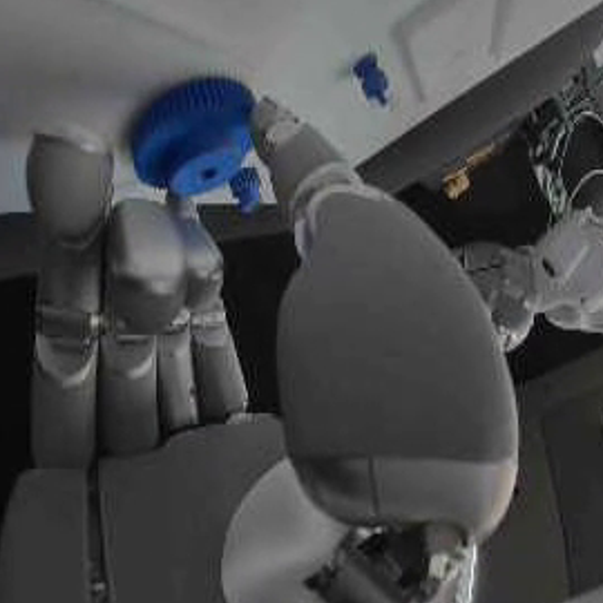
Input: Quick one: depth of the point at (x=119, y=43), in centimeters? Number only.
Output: 6.3
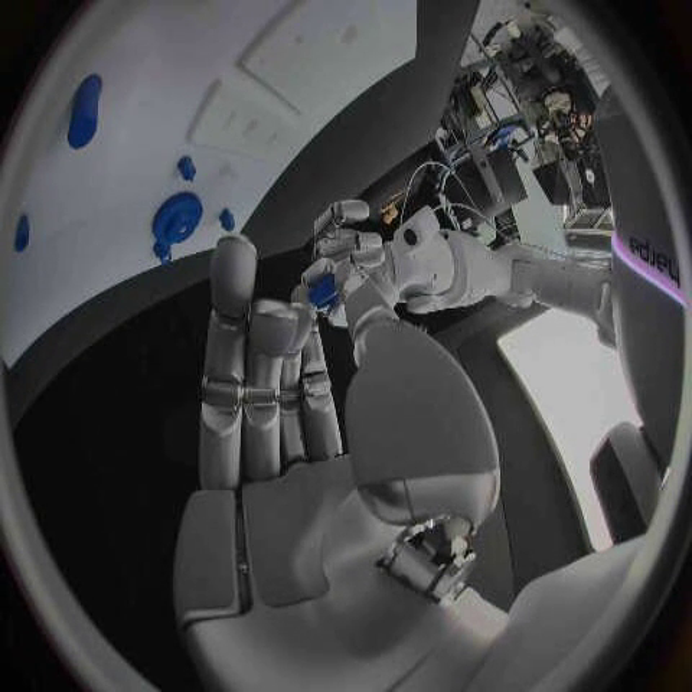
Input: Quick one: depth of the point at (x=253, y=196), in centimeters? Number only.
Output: 24.6
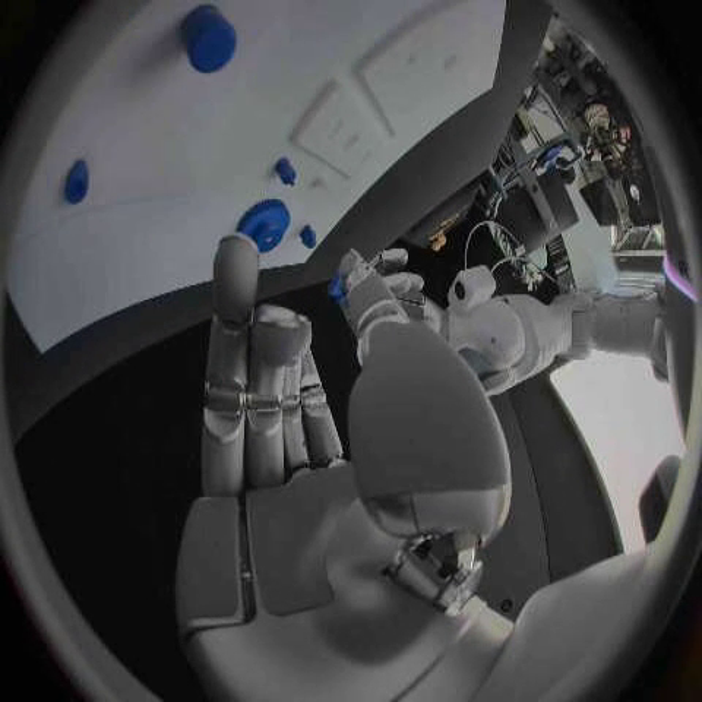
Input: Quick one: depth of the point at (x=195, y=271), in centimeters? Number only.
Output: 16.8
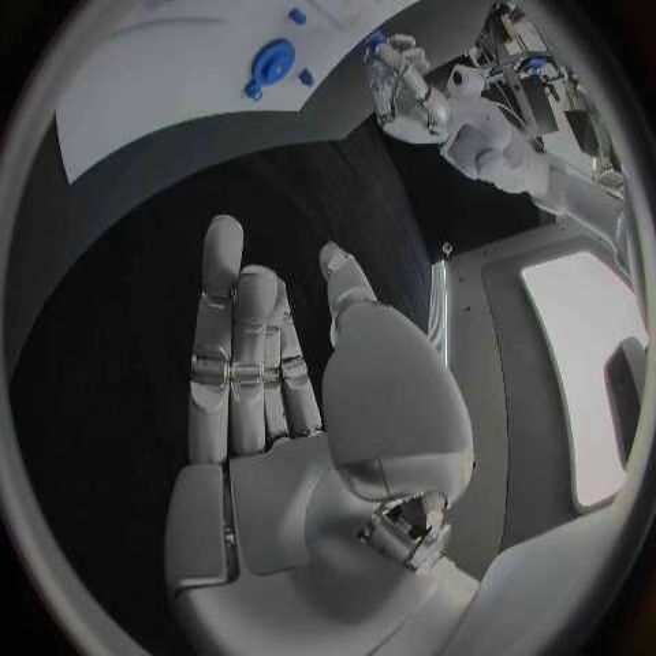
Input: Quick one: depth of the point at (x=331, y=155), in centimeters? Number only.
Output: 110.0
